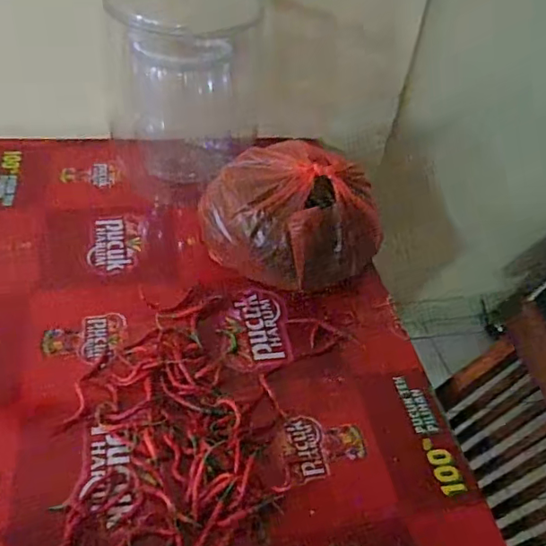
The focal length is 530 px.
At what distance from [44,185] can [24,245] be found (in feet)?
0.58

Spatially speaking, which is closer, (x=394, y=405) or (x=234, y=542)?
(x=234, y=542)

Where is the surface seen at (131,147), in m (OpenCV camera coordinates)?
(-0.269, -0.237, 1.015)

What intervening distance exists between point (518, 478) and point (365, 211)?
0.45 meters

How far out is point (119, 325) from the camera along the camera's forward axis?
808mm

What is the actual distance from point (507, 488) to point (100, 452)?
0.58 m

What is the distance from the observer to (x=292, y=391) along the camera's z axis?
759 mm

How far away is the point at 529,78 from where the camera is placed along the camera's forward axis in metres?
1.17

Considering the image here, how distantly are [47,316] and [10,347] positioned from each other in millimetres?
74

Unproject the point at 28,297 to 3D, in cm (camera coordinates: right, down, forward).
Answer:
(-39.2, 3.9, 83.3)

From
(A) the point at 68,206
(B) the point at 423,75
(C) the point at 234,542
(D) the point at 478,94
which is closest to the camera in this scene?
(C) the point at 234,542

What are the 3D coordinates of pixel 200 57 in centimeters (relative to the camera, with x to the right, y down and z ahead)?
(-13.1, -38.4, 97.6)

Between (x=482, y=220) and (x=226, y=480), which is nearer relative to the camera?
(x=226, y=480)

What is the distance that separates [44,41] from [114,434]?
51.49 inches

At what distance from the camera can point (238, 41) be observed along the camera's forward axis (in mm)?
1014

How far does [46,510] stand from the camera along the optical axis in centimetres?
59.7

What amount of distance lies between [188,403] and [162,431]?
5.1 cm

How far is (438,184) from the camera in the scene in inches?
60.73

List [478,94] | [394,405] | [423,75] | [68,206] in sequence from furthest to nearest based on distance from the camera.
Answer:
[423,75], [478,94], [68,206], [394,405]

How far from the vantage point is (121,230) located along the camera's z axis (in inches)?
38.22

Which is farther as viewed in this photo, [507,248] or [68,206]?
[507,248]

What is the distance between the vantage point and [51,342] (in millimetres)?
777

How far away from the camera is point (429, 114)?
4.860 ft
